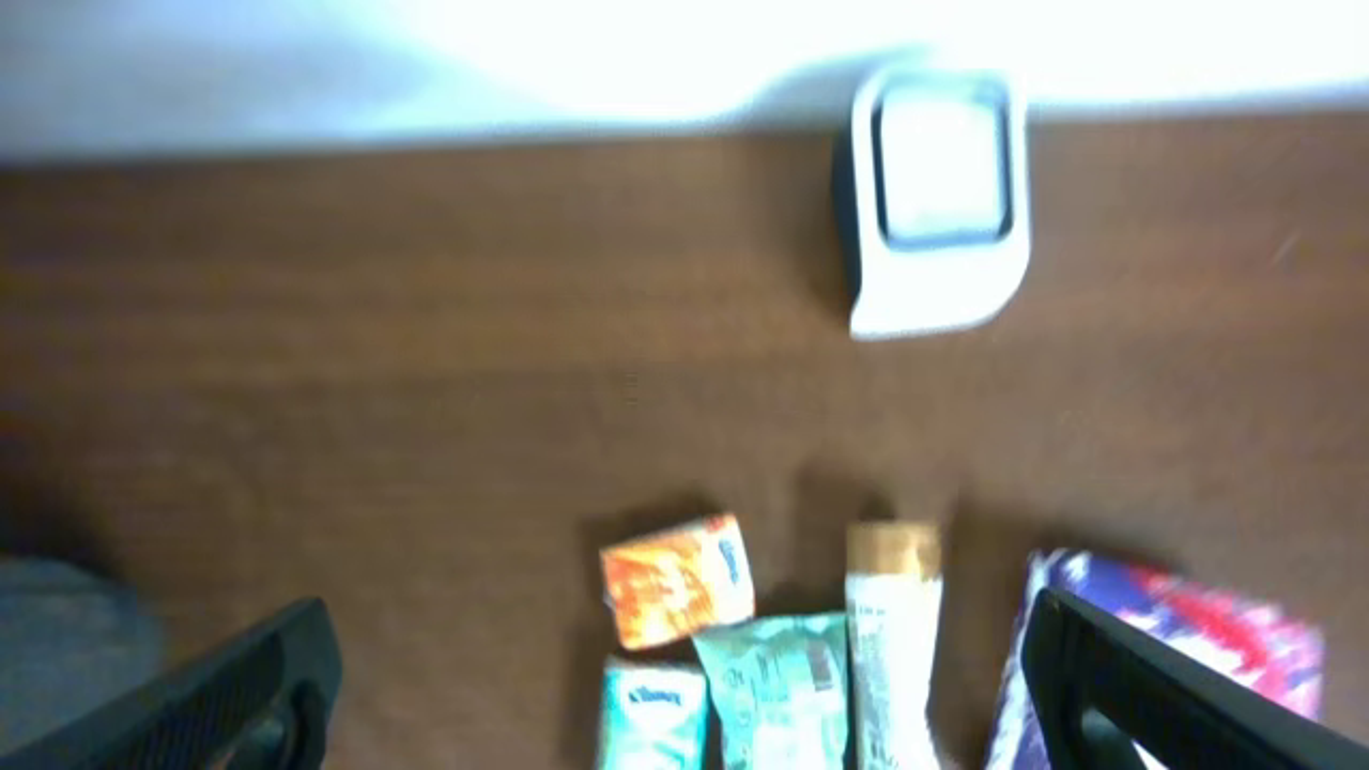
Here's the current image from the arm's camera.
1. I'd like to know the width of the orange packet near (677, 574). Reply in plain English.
About 5.4 cm, judging by the image.
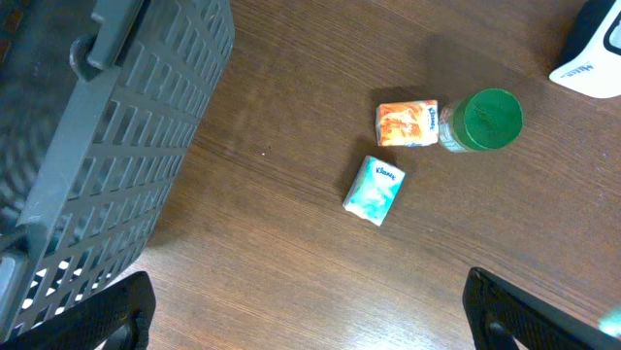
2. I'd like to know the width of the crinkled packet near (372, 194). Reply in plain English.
About 5.3 cm, judging by the image.
